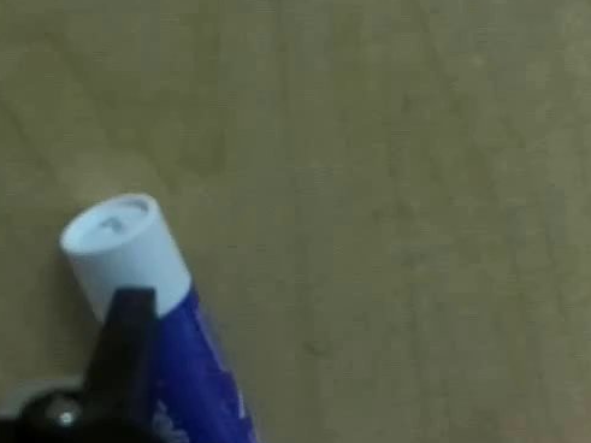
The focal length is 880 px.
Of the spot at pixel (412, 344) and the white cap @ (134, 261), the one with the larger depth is the spot at pixel (412, 344).
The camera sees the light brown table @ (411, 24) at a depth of 16.8 centimeters.
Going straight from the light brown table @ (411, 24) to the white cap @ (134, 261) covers 6.8 centimeters.
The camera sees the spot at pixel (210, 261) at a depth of 17.9 centimeters.
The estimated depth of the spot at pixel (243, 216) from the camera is 17.7 centimeters.
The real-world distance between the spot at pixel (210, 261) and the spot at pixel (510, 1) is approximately 7.7 centimeters.
